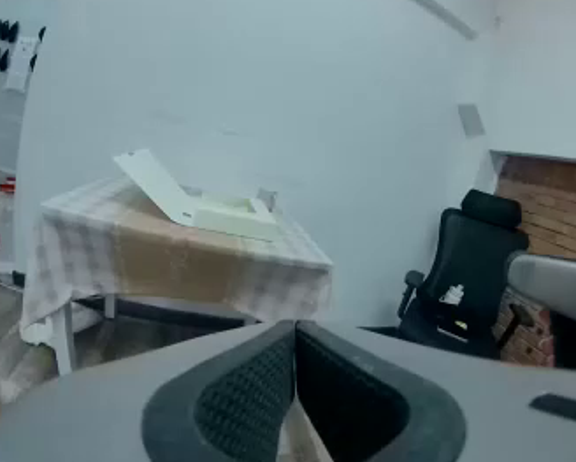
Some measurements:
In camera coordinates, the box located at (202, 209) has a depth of 28.3 inches.
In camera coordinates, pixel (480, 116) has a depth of 51.0 inches.
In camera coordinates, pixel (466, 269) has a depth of 53.2 inches.
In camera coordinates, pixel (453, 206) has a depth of 60.9 inches.
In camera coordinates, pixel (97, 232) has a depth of 22.8 inches.
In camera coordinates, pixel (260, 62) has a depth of 41.8 inches.
